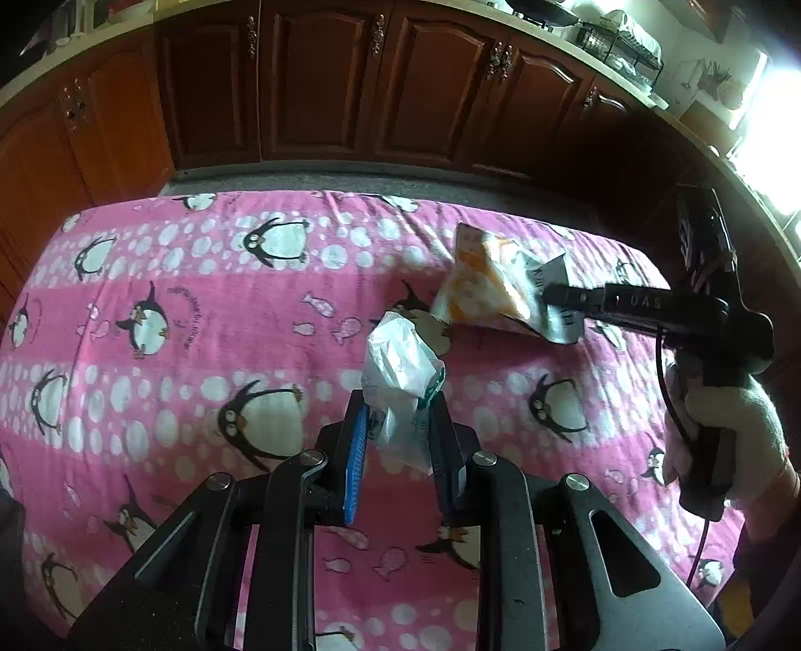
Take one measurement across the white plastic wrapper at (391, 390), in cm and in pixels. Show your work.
Real size ≈ 2.5 cm
Endpoints: (362, 386), (432, 396)
Size in pixels = √((432 - 362)² + (396 - 386)²) = 71 px
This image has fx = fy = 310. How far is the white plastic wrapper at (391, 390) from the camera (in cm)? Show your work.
Distance from the camera = focal length × real size / size in pixels = 310 × 2.5 / 71 = 10.9 cm
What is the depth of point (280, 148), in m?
0.950
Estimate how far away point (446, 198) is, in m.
1.161
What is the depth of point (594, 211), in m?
1.298
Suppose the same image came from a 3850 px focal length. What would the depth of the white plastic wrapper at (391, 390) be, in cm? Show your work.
Distance from the camera = focal length × real size / size in pixels = 3850 × 2.5 / 71 = 135.6 cm
